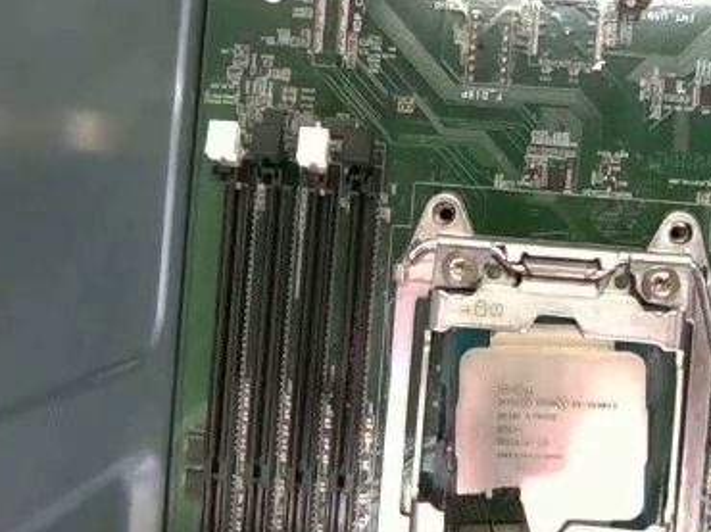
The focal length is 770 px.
[INFO] farther from camera (the spot at (68, 81) vs the spot at (112, 256)): the spot at (112, 256)
[INFO] farther from camera (the spot at (221, 133) vs the spot at (56, 4)): the spot at (221, 133)
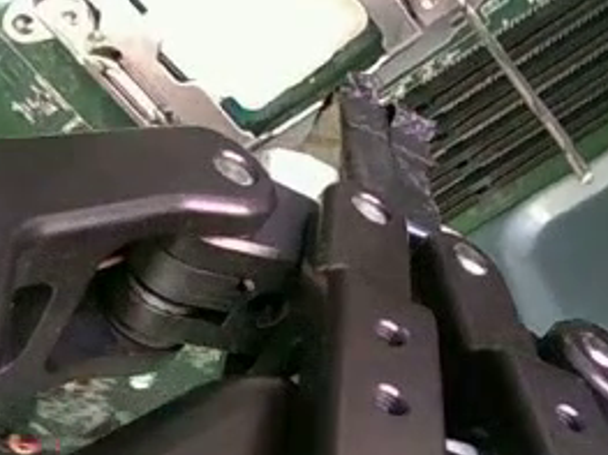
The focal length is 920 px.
[INFO] farther from camera (the spot at (181, 47) vs the spot at (387, 132)): the spot at (181, 47)
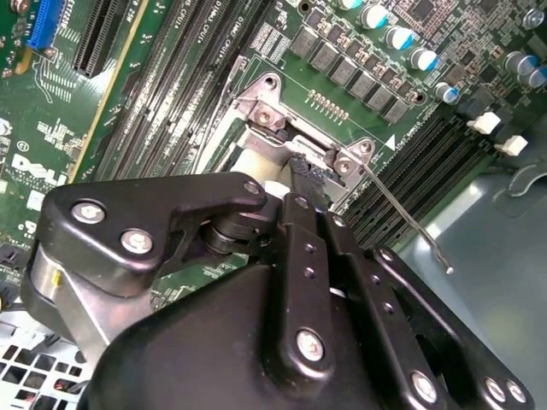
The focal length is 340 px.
[INFO] farther from camera (the spot at (378, 336) vs the spot at (344, 18)): the spot at (344, 18)
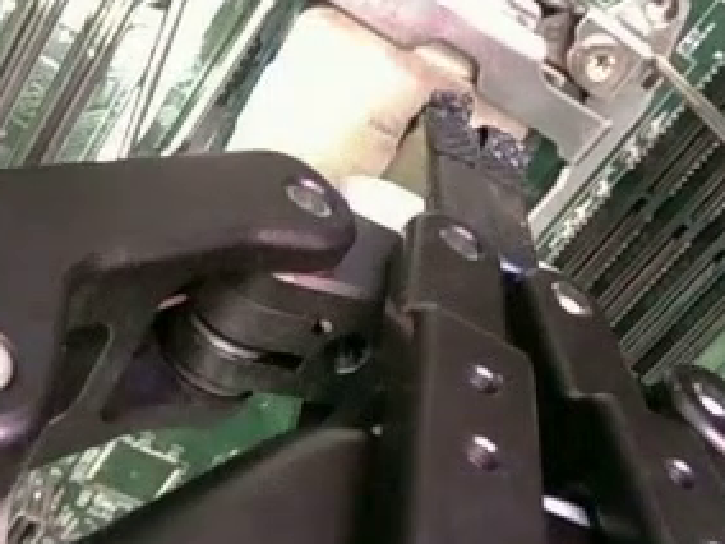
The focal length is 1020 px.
[INFO] farther from camera (the spot at (42, 223) vs the spot at (289, 77)): the spot at (289, 77)
